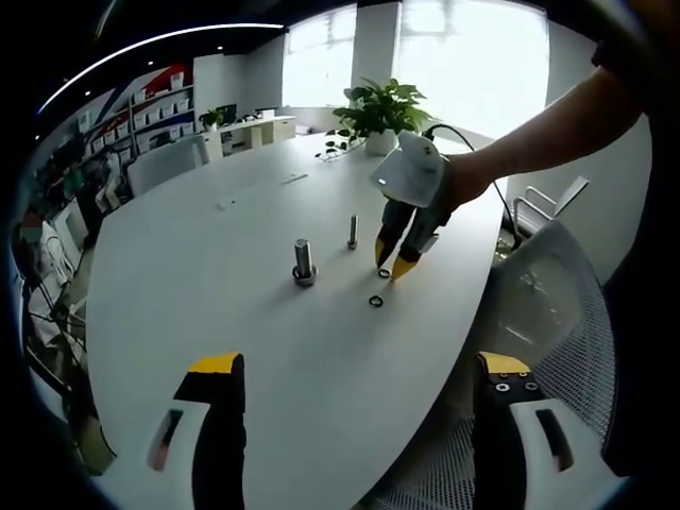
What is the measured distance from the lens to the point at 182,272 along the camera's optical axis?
311 millimetres

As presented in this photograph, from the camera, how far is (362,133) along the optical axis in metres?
0.798

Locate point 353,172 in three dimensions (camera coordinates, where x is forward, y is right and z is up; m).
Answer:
(0.693, 0.002, 0.283)

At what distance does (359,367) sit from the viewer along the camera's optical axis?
22.5 centimetres

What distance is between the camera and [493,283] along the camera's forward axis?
0.337 metres

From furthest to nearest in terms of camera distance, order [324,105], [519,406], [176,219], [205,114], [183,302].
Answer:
[324,105]
[205,114]
[176,219]
[183,302]
[519,406]

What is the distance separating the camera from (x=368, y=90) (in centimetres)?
72.9

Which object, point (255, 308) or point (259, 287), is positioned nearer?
point (255, 308)

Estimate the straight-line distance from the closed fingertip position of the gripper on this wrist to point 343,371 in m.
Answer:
0.122

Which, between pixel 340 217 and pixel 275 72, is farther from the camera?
pixel 275 72

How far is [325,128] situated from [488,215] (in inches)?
118.98

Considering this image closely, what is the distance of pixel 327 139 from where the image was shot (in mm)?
1158

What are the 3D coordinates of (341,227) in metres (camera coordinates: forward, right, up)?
(0.431, -0.021, 0.062)

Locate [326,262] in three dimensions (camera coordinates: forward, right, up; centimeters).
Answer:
(35.1, -4.0, -0.5)

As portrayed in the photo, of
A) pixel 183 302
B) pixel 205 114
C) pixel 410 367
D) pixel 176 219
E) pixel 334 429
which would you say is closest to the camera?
pixel 334 429

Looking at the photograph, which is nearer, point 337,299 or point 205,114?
point 337,299

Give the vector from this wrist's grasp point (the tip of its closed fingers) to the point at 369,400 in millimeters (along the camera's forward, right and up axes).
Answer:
(80, 13, -83)

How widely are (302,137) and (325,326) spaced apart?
132.4 cm

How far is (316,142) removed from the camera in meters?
1.092

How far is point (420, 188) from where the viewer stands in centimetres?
21.5

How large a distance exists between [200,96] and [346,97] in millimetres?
4139

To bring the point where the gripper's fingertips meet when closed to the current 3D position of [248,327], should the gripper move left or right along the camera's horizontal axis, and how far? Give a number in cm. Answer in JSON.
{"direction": "left", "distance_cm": 13.3}

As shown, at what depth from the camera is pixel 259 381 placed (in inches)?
7.86

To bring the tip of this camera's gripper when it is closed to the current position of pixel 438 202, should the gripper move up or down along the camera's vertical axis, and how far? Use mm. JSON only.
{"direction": "up", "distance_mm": 125}

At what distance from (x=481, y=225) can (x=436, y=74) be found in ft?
7.426

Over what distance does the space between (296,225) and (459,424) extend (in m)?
0.417

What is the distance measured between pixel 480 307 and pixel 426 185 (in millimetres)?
208
